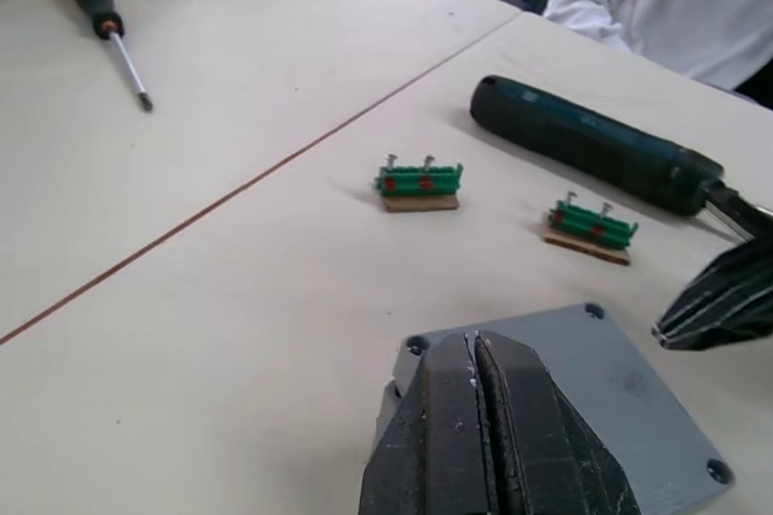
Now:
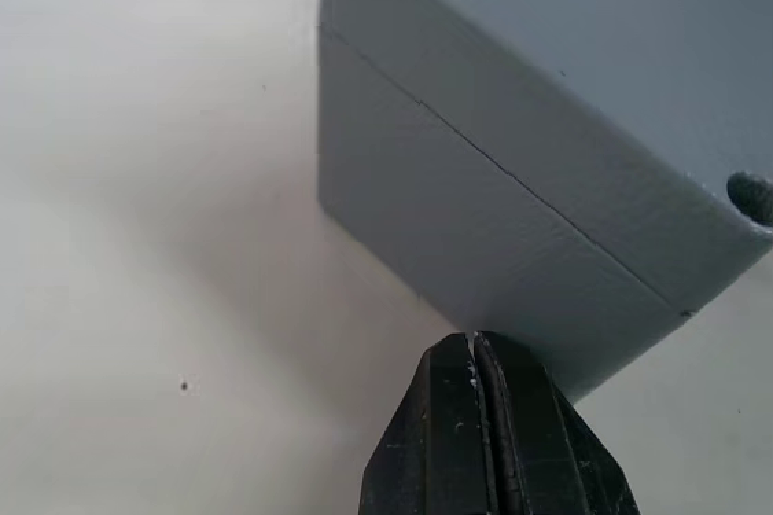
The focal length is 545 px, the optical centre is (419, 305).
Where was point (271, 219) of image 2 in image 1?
out of view
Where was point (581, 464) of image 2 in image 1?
on the gripper
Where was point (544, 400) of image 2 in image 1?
on the gripper
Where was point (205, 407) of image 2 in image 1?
out of view
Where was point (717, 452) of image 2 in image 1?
out of view
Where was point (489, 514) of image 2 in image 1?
on the gripper
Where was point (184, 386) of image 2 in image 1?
out of view
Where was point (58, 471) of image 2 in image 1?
out of view
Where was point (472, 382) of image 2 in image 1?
on the gripper
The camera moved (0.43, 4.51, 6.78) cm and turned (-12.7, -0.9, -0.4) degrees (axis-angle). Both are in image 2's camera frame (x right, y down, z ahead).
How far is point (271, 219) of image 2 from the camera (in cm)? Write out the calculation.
Same point in image 1: out of view, so can't triangulate
Depth by eye ≈ 11.3 cm
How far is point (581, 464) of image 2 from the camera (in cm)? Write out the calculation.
Same point in image 1: it moves with the camera, so can't triangulate
Depth by eye ≈ 6.4 cm
